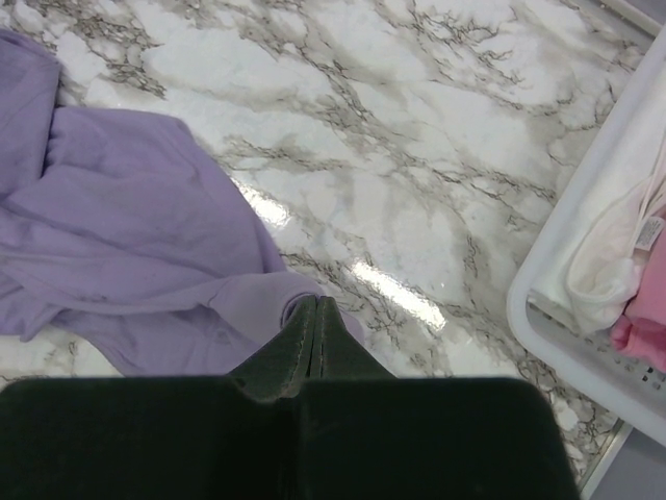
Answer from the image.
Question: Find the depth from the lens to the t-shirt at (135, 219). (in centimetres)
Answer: 38.3 cm

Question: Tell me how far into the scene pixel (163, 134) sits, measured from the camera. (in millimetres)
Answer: 407 mm

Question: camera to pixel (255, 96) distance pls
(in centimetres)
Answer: 41.3 cm

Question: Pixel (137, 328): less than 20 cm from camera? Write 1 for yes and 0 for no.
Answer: 0

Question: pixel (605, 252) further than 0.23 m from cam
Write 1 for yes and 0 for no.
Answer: 1

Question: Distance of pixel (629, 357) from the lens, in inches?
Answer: 15.7 in

